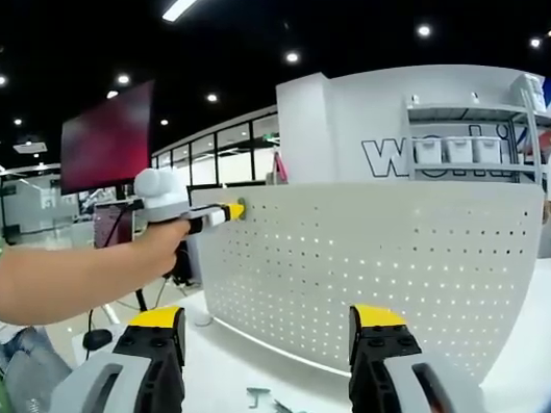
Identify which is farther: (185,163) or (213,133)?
(185,163)

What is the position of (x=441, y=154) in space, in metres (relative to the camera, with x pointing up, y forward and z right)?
(0.482, 1.584, 1.547)

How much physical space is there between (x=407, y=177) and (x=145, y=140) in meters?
2.55

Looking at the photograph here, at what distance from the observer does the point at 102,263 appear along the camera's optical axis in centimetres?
20.7

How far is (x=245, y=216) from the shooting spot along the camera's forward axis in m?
0.43

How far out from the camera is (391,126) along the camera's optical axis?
88.64 inches

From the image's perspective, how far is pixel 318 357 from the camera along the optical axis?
36.4 cm

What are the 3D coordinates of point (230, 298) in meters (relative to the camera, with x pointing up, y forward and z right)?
(-0.224, 0.498, -0.108)

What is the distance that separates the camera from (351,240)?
30.8 cm

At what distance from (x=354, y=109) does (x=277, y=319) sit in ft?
8.96

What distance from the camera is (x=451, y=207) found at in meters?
0.22

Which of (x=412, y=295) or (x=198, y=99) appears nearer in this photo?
(x=412, y=295)

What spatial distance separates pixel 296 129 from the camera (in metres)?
2.72

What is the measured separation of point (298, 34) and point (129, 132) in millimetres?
2714

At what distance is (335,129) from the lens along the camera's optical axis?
2641 millimetres

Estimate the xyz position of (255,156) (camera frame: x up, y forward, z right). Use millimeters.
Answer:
(953, 4115, -373)

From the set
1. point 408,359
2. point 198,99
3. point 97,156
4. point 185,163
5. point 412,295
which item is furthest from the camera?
point 185,163

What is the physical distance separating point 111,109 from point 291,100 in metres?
2.50

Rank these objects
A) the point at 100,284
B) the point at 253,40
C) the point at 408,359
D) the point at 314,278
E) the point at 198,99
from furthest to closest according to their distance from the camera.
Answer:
the point at 198,99
the point at 253,40
the point at 314,278
the point at 100,284
the point at 408,359

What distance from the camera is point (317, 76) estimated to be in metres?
2.43

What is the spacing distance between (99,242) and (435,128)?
308.9 cm

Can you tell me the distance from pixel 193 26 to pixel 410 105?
8.458 feet

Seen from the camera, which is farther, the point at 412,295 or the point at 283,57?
the point at 283,57
